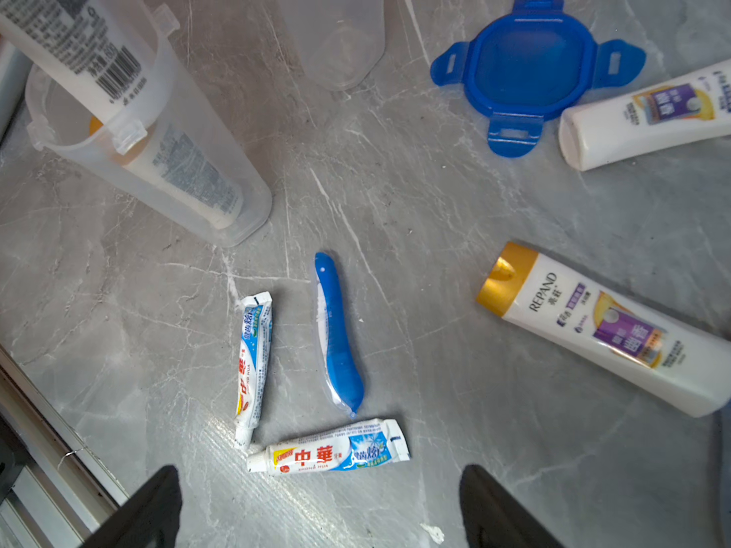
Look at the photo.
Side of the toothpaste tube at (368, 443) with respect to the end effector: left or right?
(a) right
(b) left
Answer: (a)
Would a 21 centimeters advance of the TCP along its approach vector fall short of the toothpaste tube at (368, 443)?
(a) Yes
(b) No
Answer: (b)
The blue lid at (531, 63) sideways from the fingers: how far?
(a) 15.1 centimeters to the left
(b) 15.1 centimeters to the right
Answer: (b)
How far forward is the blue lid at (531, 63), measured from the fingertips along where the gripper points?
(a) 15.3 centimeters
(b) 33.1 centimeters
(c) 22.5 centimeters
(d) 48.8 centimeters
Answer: (c)
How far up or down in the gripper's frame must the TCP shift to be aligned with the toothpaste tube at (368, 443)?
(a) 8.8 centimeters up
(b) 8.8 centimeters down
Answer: (b)
